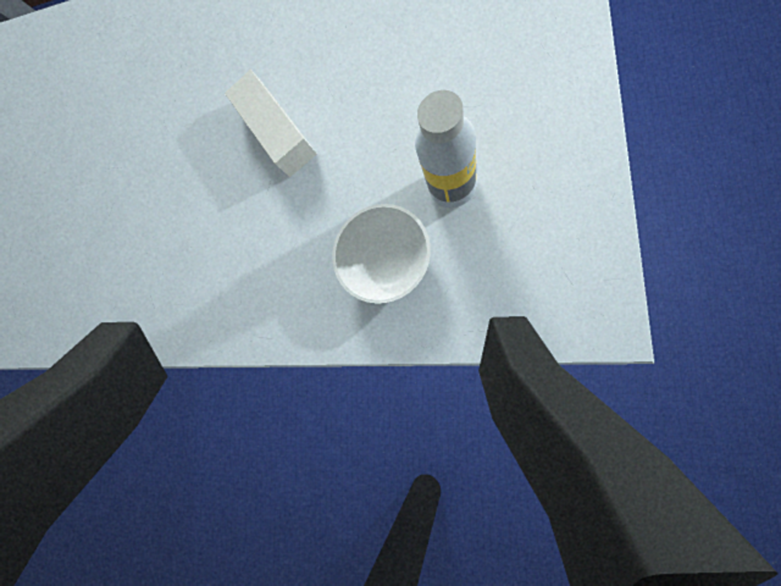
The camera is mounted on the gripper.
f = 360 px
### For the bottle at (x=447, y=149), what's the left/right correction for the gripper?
Right: 6.2 cm

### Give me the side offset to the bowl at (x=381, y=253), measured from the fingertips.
Right: 1.4 cm

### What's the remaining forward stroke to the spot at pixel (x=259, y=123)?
Roughly 33.7 cm

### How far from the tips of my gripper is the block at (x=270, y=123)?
Roughly 34.8 cm

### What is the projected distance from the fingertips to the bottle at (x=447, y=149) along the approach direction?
Roughly 19.4 cm

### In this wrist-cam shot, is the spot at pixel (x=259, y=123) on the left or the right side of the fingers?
Left

